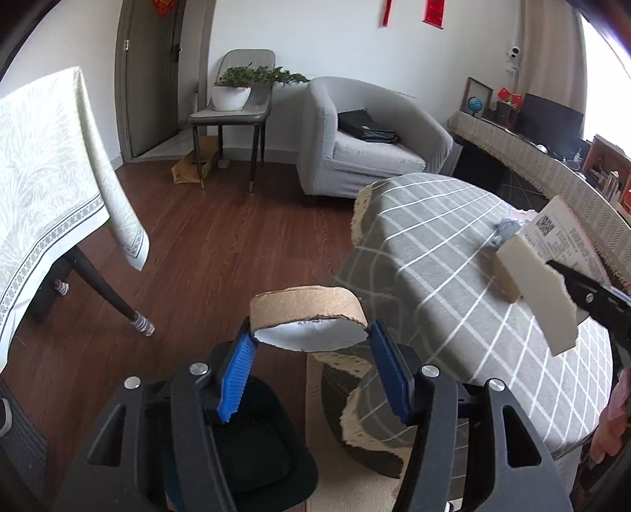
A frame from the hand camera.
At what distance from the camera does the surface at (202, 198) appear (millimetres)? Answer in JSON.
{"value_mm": 1171}
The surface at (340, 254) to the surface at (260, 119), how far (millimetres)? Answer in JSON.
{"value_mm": 763}
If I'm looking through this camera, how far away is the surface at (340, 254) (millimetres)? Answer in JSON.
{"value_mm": 981}
